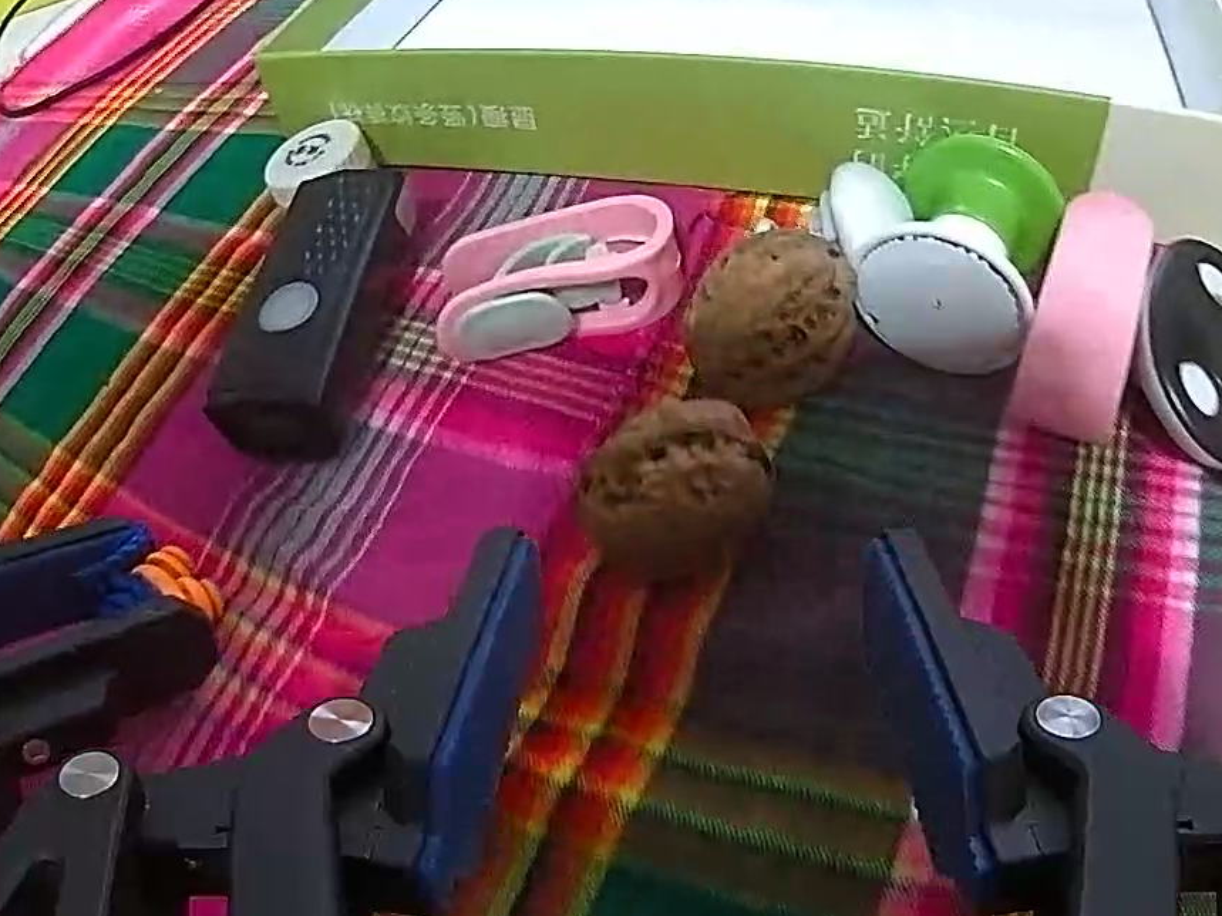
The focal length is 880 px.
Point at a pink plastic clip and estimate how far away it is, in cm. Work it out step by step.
Pixel: (630, 228)
Edge pixels: (452, 297), (679, 252)
Apparent span = sqrt((679 - 452)^2 + (297 - 252)^2) = 231 px
Actual span ≈ 4.4 cm
Distance from the camera = focal length * actual span / apparent span = 880 * 4.4 / 231 = 16.8 cm
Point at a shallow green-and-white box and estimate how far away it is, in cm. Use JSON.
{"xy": [663, 16], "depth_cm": 25.6}
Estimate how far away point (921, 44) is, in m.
0.232
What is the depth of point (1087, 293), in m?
0.136
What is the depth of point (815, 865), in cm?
10.3
